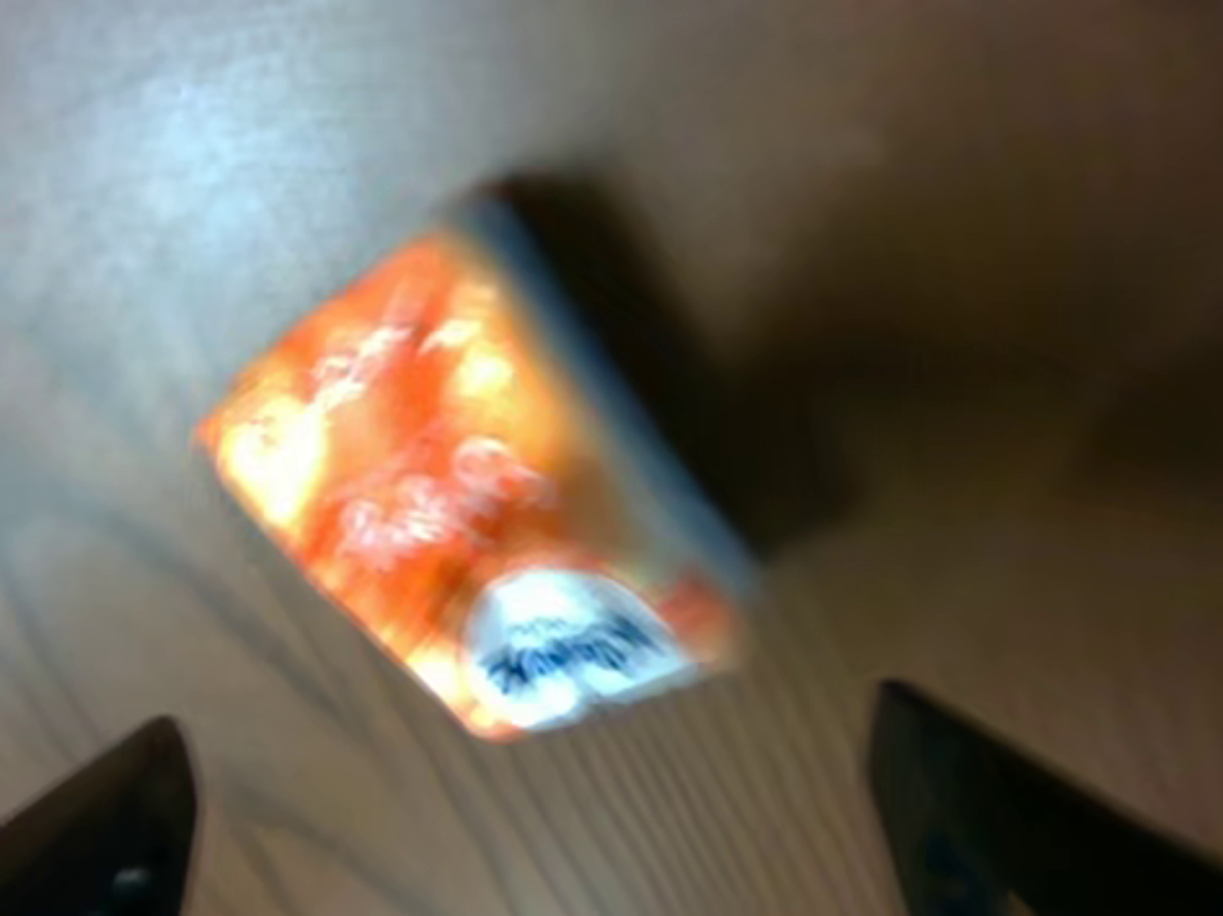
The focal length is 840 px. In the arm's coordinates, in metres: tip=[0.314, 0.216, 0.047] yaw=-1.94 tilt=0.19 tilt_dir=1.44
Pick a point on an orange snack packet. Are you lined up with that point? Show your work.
Orange snack packet: at (446, 461)
Going straight down, the gripper lands at: (541, 620)
Offset right in the image ≈ -0.013 m
Offset up in the image ≈ 0.024 m
Image right, in the arm's axes = (cos(yaw), sin(yaw)) = (cos(-1.94), sin(-1.94)) = (-0.361, -0.933)
Image up, in the arm's axes = (-sin(yaw), cos(yaw)) = (0.933, -0.361)
Move = offset right × image right + offset up × image up = -0.013 × (-0.361, -0.933) + 0.024 × (0.933, -0.361) = (0.027, 0.003) m
Target = tip + move = (0.314, 0.216) + (0.027, 0.003) = (0.341, 0.219) m
Distance to move = √(0.027² + 0.003²) = 0.027 m
Lined up (within 0.02 m)? 0.027 ≥ 0.02, so no
